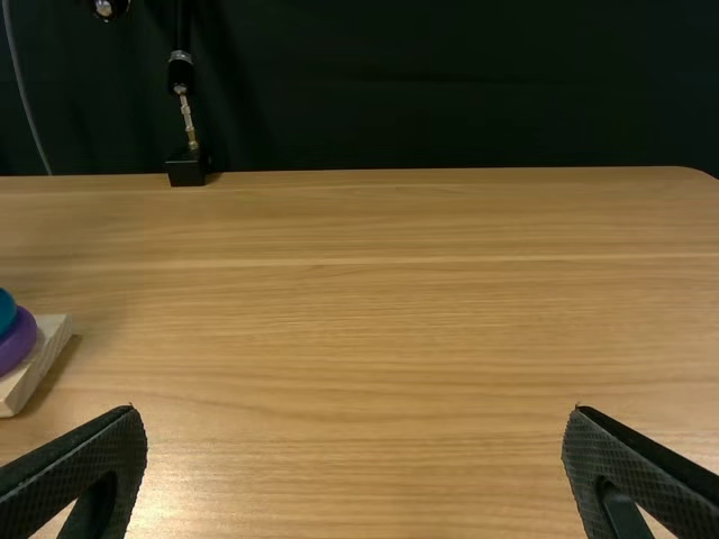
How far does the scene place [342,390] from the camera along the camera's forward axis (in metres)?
0.291

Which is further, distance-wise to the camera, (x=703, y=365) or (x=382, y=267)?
(x=382, y=267)

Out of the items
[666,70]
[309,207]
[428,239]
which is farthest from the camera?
[666,70]

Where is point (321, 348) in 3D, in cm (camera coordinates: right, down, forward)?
(-2.3, 5.7, 32.3)

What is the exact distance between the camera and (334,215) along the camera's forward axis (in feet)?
1.636

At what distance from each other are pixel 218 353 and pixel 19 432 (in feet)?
0.417

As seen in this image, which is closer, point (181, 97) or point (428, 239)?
point (428, 239)

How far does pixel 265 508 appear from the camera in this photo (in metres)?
0.227

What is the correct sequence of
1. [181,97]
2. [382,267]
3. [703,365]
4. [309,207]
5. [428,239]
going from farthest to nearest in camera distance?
[181,97] → [309,207] → [428,239] → [382,267] → [703,365]

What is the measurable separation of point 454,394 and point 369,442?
6.7cm

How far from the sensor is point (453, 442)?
0.841 ft

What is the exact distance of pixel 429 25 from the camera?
595 millimetres

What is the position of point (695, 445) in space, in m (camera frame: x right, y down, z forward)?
(0.200, 0.102, 0.252)

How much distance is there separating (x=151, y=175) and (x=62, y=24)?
0.248m

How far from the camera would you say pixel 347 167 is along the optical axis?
70.6 centimetres

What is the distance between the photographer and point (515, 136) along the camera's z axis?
2.189ft

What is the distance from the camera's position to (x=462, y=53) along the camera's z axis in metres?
0.611

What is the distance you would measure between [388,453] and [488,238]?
0.881 feet

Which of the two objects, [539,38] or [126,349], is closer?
[126,349]

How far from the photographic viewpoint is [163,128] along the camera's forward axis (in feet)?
2.223

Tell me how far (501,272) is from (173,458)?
303 mm

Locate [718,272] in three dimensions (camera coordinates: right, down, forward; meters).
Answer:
(0.333, 0.001, 0.393)

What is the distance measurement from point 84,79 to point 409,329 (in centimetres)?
63.4
